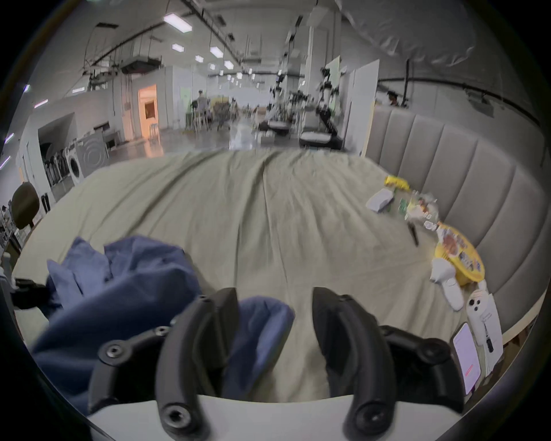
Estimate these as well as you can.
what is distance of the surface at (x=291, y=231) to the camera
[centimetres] 31.9 centimetres
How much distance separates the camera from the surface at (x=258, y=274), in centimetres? 23.8 centimetres
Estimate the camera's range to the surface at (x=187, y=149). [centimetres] 294.7 centimetres
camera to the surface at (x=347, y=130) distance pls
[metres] 2.741 metres
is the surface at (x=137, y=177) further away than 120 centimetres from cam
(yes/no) no
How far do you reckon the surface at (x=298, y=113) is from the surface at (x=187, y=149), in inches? 111.8 inches
